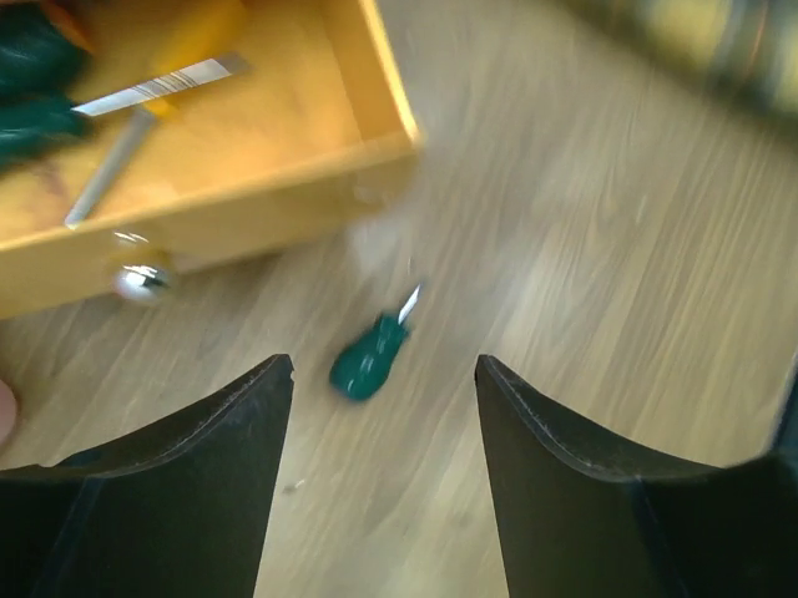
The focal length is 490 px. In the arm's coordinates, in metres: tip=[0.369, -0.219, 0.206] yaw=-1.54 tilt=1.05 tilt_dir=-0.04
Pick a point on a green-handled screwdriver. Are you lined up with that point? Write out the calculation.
Green-handled screwdriver: pixel (362, 368)
Where the gripper would land, going straight down: (363, 377)
Offset right in the picture: about -0.001 m
Offset up in the picture: about 0.005 m
Picture right, in the arm's axes = (cos(yaw), sin(yaw)) = (cos(-1.54), sin(-1.54)) = (0.031, -1.000)
Picture up, in the arm's axes = (-sin(yaw), cos(yaw)) = (1.000, 0.031)
Move = offset right * picture right + offset up * picture up = -0.001 * (0.031, -1.000) + 0.005 * (1.000, 0.031) = (0.005, 0.001) m
New position = tip + move = (0.369, -0.219) + (0.005, 0.001) = (0.374, -0.218) m
Distance to move = sqrt(0.005^2 + 0.001^2) = 0.005 m
Lined up (within 0.02 m)? 0.005 < 0.02, so yes
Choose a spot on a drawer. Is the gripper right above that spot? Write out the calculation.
Drawer: pixel (294, 148)
Where the gripper would land, going straight down: (363, 377)
Offset right in the picture: about -0.037 m
Offset up in the picture: about 0.108 m
Picture right, in the arm's axes = (cos(yaw), sin(yaw)) = (cos(-1.54), sin(-1.54)) = (0.031, -1.000)
Picture up, in the arm's axes = (-sin(yaw), cos(yaw)) = (1.000, 0.031)
Move = offset right * picture right + offset up * picture up = -0.037 * (0.031, -1.000) + 0.108 * (1.000, 0.031) = (0.107, 0.040) m
New position = tip + move = (0.369, -0.219) + (0.107, 0.040) = (0.476, -0.179) m
Distance to move = sqrt(0.107^2 + 0.040^2) = 0.114 m
Lined up (within 0.02 m)? 0.114 >= 0.02, so no
